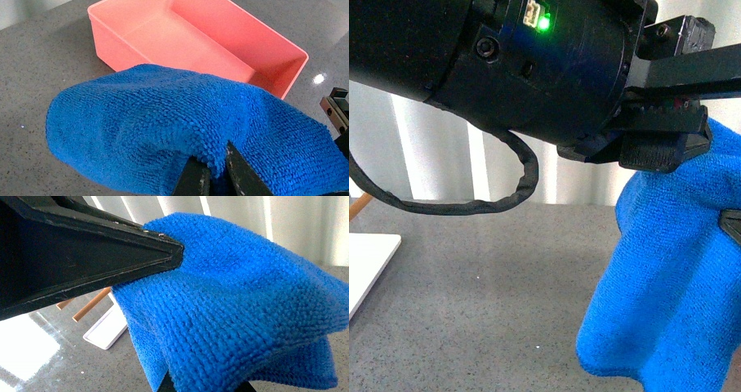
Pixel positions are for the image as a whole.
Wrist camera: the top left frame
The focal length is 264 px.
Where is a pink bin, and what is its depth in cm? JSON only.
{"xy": [134, 38], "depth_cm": 54.1}
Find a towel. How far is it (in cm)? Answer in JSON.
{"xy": [173, 111], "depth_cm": 9.6}
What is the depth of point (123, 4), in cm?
47.0
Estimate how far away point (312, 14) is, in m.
0.811
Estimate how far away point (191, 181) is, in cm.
7.4
